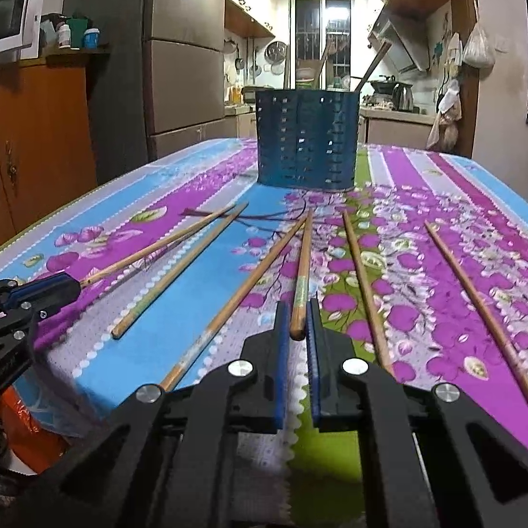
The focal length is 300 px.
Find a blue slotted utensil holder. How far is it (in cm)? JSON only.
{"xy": [308, 130], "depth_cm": 37.2}
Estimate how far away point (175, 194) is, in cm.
40.6
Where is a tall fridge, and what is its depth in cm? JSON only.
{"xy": [136, 120], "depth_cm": 86.9}
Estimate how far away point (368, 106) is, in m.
2.101
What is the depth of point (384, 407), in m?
0.061
